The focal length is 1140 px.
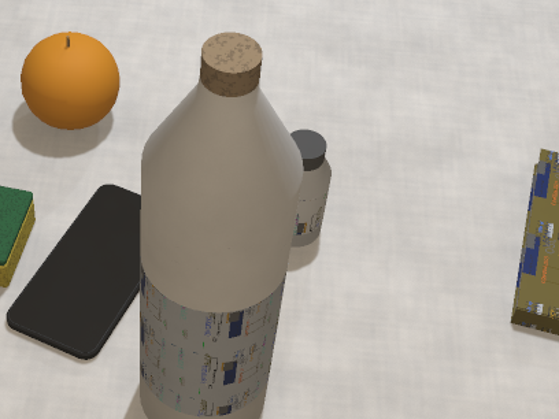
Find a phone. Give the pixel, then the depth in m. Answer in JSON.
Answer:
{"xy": [85, 277], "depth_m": 0.837}

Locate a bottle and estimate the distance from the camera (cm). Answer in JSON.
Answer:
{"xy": [214, 249], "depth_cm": 60.4}

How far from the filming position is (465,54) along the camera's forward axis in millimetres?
1056

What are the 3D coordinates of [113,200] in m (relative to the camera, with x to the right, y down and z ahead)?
(-0.131, -0.007, 0.889)

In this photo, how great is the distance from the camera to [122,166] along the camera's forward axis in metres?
0.93

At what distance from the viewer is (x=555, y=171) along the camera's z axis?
0.94m

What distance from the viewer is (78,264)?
2.768ft

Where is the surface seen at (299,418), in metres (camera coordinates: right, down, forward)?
(0.014, 0.144, 0.786)

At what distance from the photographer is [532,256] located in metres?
0.88

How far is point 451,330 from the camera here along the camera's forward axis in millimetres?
849

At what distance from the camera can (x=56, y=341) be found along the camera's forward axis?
797mm

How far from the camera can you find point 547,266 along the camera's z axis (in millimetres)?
874
